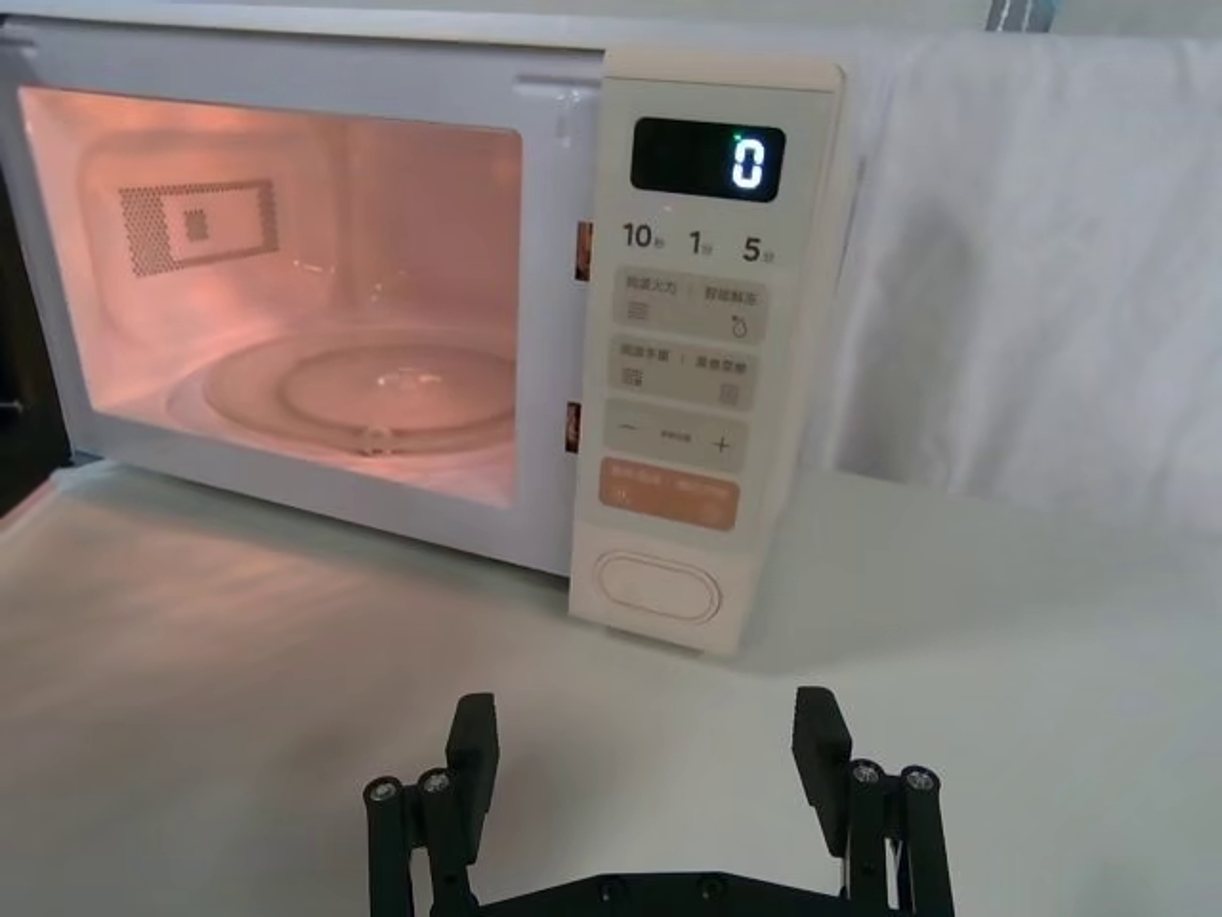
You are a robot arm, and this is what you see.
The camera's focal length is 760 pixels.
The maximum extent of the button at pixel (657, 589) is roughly 5.7 centimeters.
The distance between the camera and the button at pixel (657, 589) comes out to 33.3 centimeters.
